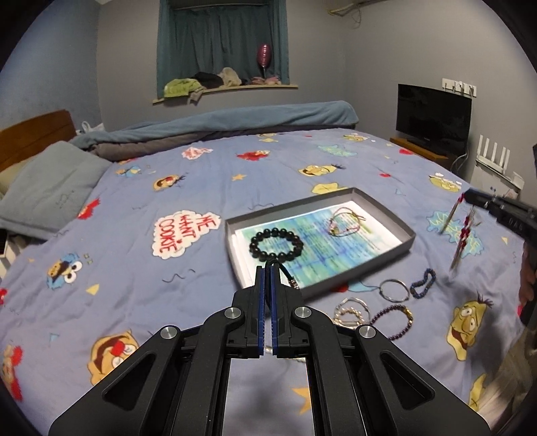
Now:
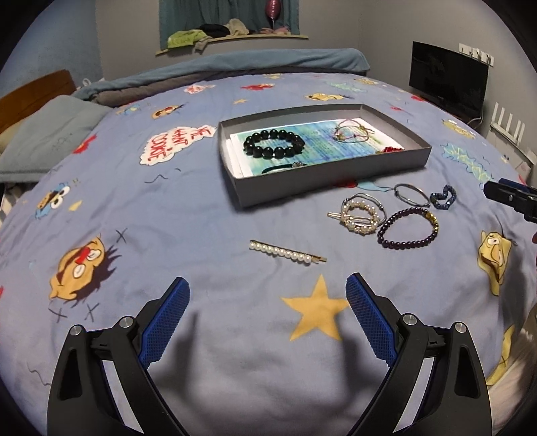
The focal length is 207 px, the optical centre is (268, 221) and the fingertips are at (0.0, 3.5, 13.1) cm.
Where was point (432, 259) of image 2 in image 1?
[404, 347]
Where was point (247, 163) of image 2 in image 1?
[254, 267]
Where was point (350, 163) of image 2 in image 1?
[344, 274]
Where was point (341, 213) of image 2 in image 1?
[334, 319]
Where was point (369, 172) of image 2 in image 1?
[359, 274]
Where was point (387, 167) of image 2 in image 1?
[375, 265]
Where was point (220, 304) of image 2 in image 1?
[248, 394]
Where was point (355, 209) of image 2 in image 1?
[346, 314]
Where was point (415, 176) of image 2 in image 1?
[400, 265]
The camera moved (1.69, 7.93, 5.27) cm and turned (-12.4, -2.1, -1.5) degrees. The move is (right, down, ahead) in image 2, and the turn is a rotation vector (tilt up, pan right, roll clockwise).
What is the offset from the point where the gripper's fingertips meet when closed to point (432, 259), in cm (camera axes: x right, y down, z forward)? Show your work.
Match in image 1: (404, 347)
Lens distortion: too large to triangulate
Depth ≈ 14.0 cm
Right of the camera ≈ 14.7 cm
Down from the camera ≈ 3.4 cm
From the fingertips = (right, down, depth) - fingertips = (14.7, 3.4, 14.0) - (0.0, 3.5, 13.1) = (14.7, -0.1, 0.9) cm
Is that point where the fingertips would close? no
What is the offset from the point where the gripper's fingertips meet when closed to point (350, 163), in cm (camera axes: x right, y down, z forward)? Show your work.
Match in image 1: (344, 274)
Lens distortion: too large to triangulate
Depth ≈ 20.3 cm
Right of the camera ≈ 8.8 cm
Down from the camera ≈ -6.2 cm
From the fingertips = (right, down, depth) - fingertips = (8.8, -6.2, 20.3) - (0.0, 3.5, 13.1) = (8.8, -9.7, 7.2) cm
Is that point where the fingertips would close? no
